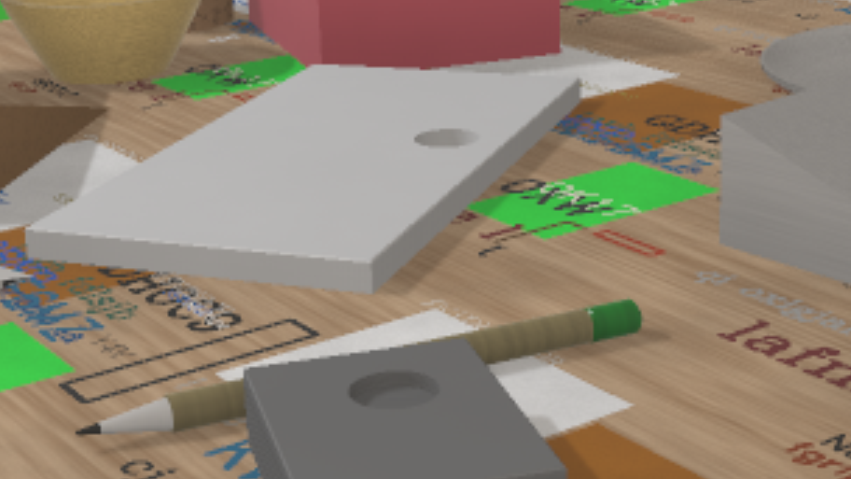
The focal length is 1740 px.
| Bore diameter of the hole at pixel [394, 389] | 0.02 metres |
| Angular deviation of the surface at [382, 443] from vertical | 90° |
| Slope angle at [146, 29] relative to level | 62° |
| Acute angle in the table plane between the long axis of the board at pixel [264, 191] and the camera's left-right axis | 69° |
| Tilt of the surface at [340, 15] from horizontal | 90° |
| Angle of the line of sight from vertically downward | 71° |
